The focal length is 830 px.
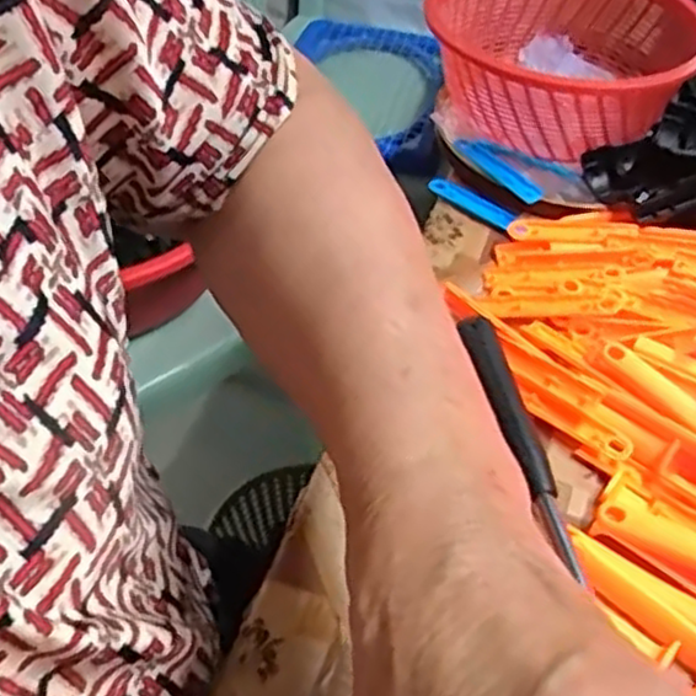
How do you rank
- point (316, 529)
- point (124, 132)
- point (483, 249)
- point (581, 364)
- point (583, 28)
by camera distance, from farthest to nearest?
1. point (583, 28)
2. point (483, 249)
3. point (581, 364)
4. point (316, 529)
5. point (124, 132)

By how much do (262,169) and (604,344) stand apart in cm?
19.2

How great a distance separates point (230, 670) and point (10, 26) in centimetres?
22.7

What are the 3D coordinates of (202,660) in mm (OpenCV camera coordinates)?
(-51, 111, 320)

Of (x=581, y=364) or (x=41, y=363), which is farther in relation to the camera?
(x=581, y=364)

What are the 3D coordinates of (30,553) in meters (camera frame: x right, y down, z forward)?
(-0.080, 0.052, 0.228)

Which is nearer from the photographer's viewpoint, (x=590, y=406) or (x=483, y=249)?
(x=590, y=406)

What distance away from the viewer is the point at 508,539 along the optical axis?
8.01 inches

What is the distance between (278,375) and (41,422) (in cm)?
11.3

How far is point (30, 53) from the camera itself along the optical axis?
0.726 feet

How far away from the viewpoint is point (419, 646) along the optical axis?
0.18 meters

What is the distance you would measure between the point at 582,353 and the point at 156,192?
8.73 inches

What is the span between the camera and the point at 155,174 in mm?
293

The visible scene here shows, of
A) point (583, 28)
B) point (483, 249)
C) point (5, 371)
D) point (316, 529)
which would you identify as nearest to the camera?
point (5, 371)

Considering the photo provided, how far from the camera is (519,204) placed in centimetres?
48.6

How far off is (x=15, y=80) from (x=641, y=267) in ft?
1.12

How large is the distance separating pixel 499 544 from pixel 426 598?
0.02m

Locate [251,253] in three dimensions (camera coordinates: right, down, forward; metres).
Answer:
(-0.035, -0.035, 0.310)

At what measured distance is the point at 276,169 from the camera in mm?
315

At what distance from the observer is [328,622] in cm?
33.1

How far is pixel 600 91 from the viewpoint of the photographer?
1.489ft

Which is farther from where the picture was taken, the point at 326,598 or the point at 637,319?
the point at 637,319

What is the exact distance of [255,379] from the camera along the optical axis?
4.052 ft
